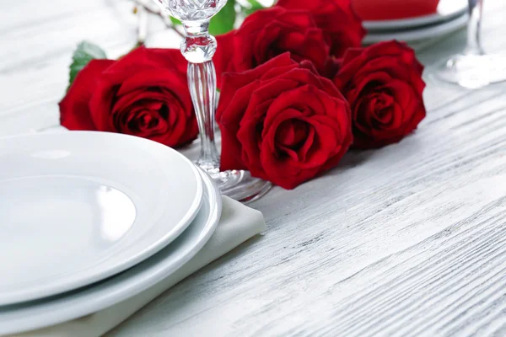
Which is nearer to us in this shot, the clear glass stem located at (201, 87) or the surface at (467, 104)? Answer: Looking at the clear glass stem located at (201, 87) and the surface at (467, 104), the camera sits closer to the clear glass stem located at (201, 87).
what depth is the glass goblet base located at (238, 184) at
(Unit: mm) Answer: The range from the camera to the glass goblet base located at (238, 184) is 597 millimetres.
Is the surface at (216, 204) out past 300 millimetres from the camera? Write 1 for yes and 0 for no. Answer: 1
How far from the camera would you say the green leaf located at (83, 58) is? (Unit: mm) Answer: Relative to the camera, the green leaf located at (83, 58) sits at a depth of 695 millimetres.
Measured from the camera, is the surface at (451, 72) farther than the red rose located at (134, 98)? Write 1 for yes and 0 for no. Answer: 1
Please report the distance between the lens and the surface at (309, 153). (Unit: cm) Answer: The surface at (309, 153) lies at roughly 57.5 centimetres from the camera.
